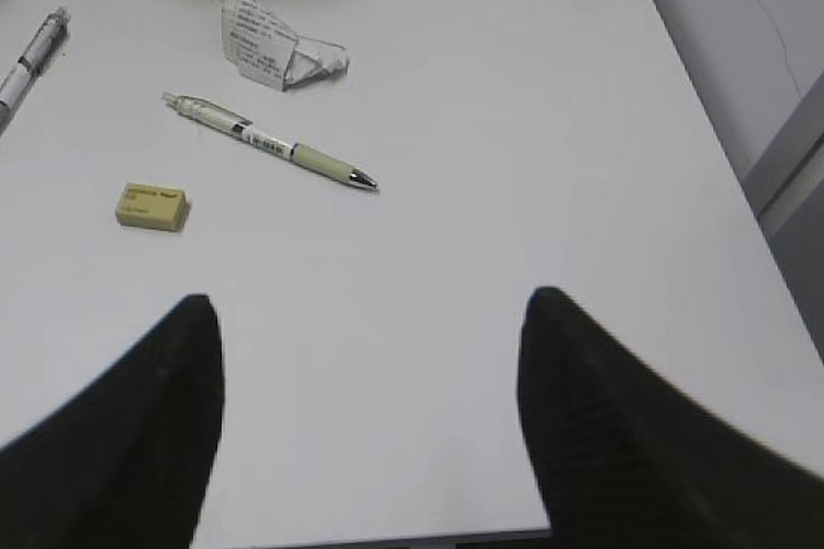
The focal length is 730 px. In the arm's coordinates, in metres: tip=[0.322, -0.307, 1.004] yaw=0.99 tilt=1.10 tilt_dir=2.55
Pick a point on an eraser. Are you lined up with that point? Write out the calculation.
Eraser: pixel (149, 206)
Going straight down, the gripper lands: below the picture
Gap right in the picture ≈ -0.113 m
Gap up in the picture ≈ 0.187 m
Picture right, in the arm's axes = (cos(yaw), sin(yaw)) = (cos(0.99), sin(0.99)) = (0.549, 0.836)
Picture up, in the arm's axes = (-sin(yaw), cos(yaw)) = (-0.836, 0.549)
Move = gap right × picture right + gap up × picture up = -0.113 × (0.549, 0.836) + 0.187 × (-0.836, 0.549) = (-0.218, 0.008) m
Target = tip + move = (0.322, -0.307) + (-0.218, 0.008) = (0.104, -0.299) m
Distance to move = √((-0.218)² + 0.008²) = 0.218 m
Lined up (within 0.02 m)? 0.218 ≥ 0.02, so no
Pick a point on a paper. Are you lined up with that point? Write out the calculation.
Paper: pixel (265, 48)
Going straight down, the gripper lands: below the picture
Gap right in the picture ≈ -0.059 m
Gap up in the picture ≈ 0.301 m
Picture right, in the arm's axes = (cos(yaw), sin(yaw)) = (cos(0.99), sin(0.99)) = (0.549, 0.836)
Picture up, in the arm's axes = (-sin(yaw), cos(yaw)) = (-0.836, 0.549)
Move = gap right × picture right + gap up × picture up = -0.059 × (0.549, 0.836) + 0.301 × (-0.836, 0.549) = (-0.284, 0.116) m
Target = tip + move = (0.322, -0.307) + (-0.284, 0.116) = (0.038, -0.191) m
Distance to move = √((-0.284)² + 0.116²) = 0.307 m
Lined up (within 0.02 m)? 0.307 ≥ 0.02, so no
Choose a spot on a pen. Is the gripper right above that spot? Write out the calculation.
Pen: pixel (48, 36)
Going straight down, the gripper lands: below the picture
Gap right in the picture ≈ -0.200 m
Gap up in the picture ≈ 0.323 m
Picture right, in the arm's axes = (cos(yaw), sin(yaw)) = (cos(0.99), sin(0.99)) = (0.549, 0.836)
Picture up, in the arm's axes = (-sin(yaw), cos(yaw)) = (-0.836, 0.549)
Move = gap right × picture right + gap up × picture up = -0.200 × (0.549, 0.836) + 0.323 × (-0.836, 0.549) = (-0.380, 0.010) m
Target = tip + move = (0.322, -0.307) + (-0.380, 0.010) = (-0.058, -0.297) m
Distance to move = √((-0.380)² + 0.010²) = 0.380 m
Lined up (within 0.02 m)? 0.380 ≥ 0.02, so no
